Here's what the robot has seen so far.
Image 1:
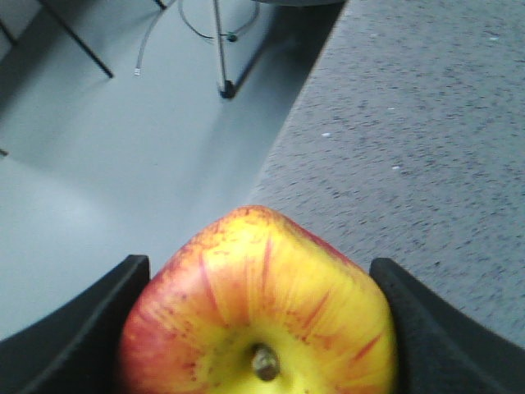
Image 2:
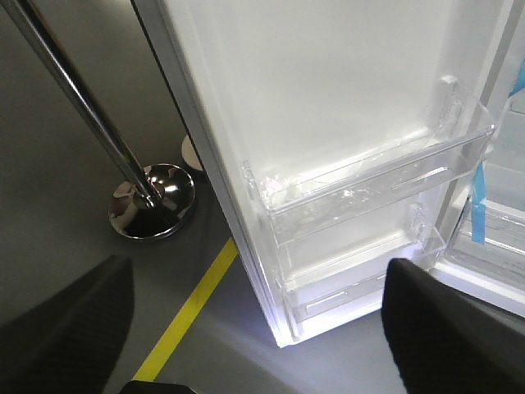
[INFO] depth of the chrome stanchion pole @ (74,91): 96.5 centimeters
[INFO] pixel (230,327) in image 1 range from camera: 9.1 centimeters
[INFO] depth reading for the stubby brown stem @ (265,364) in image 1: 9.3 centimeters
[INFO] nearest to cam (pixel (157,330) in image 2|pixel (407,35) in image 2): Pixel (407,35) in image 2
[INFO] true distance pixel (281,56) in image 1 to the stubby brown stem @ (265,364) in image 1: 135.3 centimeters
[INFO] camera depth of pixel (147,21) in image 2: 32.2 centimeters
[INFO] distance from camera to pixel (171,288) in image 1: 9.2 centimeters
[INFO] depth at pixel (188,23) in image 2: 31.1 centimeters
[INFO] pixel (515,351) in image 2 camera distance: 7.4 centimeters
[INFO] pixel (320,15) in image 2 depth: 37.7 centimeters
